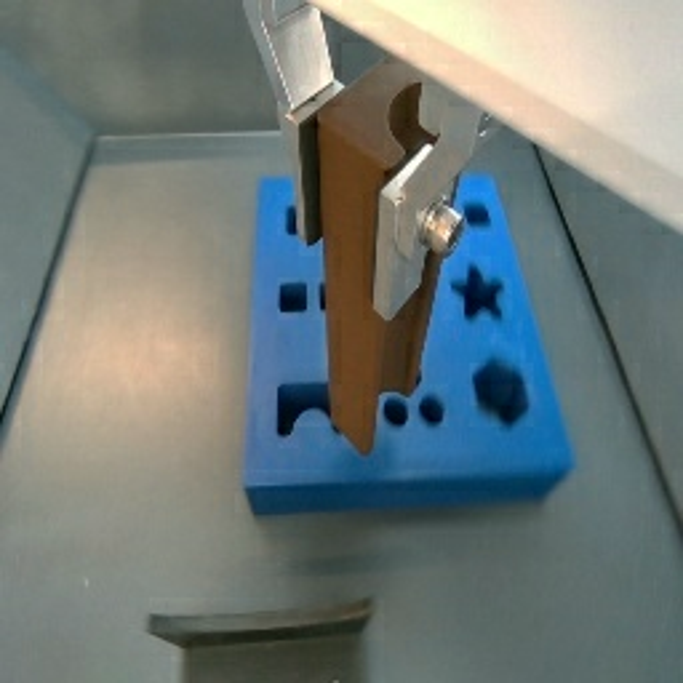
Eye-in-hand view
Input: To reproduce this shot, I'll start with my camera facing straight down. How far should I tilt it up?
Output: About 34 deg
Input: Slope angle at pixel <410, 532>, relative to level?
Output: About 0 deg
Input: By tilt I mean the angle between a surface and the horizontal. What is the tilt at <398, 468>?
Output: About 2 deg
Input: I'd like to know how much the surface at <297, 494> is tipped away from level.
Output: About 90 deg
